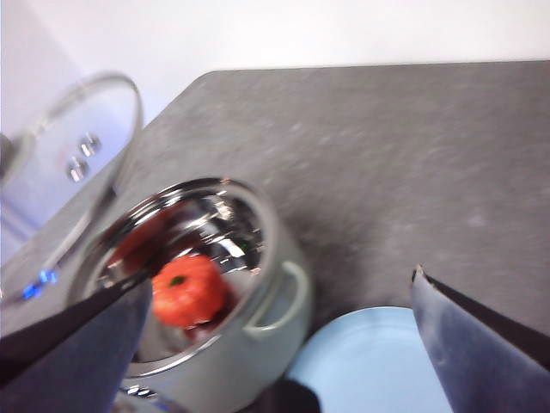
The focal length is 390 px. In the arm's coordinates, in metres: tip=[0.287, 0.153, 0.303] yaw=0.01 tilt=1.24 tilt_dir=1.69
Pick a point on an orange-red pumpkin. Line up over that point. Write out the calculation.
Orange-red pumpkin: pixel (187, 290)
Spot straight below the gripper: below the picture
Gap right in the picture ≈ -0.155 m
Gap up in the picture ≈ 0.158 m
Picture right, in the arm's axes = (cos(yaw), sin(yaw)) = (cos(0.01), sin(0.01)) = (1.000, 0.010)
Picture up, in the arm's axes = (-sin(yaw), cos(yaw)) = (-0.010, 1.000)
Move = gap right × picture right + gap up × picture up = -0.155 × (1.000, 0.010) + 0.158 × (-0.010, 1.000) = (-0.157, 0.156) m
Target = tip + move = (0.287, 0.153) + (-0.157, 0.156) = (0.130, 0.309) m
Distance to move = √((-0.157)² + 0.156²) = 0.221 m
Lined up to begin with (within 0.02 m)? 0.221 ≥ 0.02, so no
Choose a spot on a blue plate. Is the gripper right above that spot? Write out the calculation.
Blue plate: pixel (369, 366)
Spot straight below the gripper: below the picture
Gap right in the picture ≈ 0.007 m
Gap up in the picture ≈ 0.101 m
Picture right, in the arm's axes = (cos(yaw), sin(yaw)) = (cos(0.01), sin(0.01)) = (1.000, 0.010)
Picture up, in the arm's axes = (-sin(yaw), cos(yaw)) = (-0.010, 1.000)
Move = gap right × picture right + gap up × picture up = 0.007 × (1.000, 0.010) + 0.101 × (-0.010, 1.000) = (0.006, 0.101) m
Target = tip + move = (0.287, 0.153) + (0.006, 0.101) = (0.293, 0.254) m
Distance to move = √(0.006² + 0.101²) = 0.101 m
Lined up (within 0.02 m)? 0.101 ≥ 0.02, so no
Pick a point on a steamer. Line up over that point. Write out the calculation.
Steamer: pixel (271, 348)
Spot straight below the gripper: below the picture
Gap right in the picture ≈ -0.074 m
Gap up in the picture ≈ 0.097 m
Picture right, in the arm's axes = (cos(yaw), sin(yaw)) = (cos(0.01), sin(0.01)) = (1.000, 0.010)
Picture up, in the arm's axes = (-sin(yaw), cos(yaw)) = (-0.010, 1.000)
Move = gap right × picture right + gap up × picture up = -0.074 × (1.000, 0.010) + 0.097 × (-0.010, 1.000) = (-0.075, 0.096) m
Target = tip + move = (0.287, 0.153) + (-0.075, 0.096) = (0.212, 0.249) m
Distance to move = √((-0.075)² + 0.096²) = 0.122 m
Lined up to begin with (within 0.02 m)? 0.122 ≥ 0.02, so no
